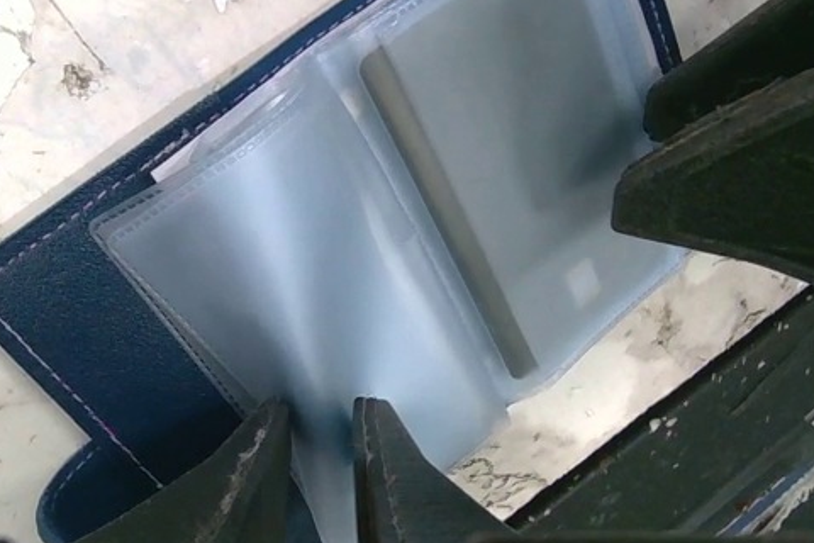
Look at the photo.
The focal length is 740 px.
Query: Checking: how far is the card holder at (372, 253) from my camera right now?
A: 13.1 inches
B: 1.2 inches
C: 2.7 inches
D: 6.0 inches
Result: D
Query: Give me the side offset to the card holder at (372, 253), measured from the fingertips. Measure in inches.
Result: right by 0.4 inches
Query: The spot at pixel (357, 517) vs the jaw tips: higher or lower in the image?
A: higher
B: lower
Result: B
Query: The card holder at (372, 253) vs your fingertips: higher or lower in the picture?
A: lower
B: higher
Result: B
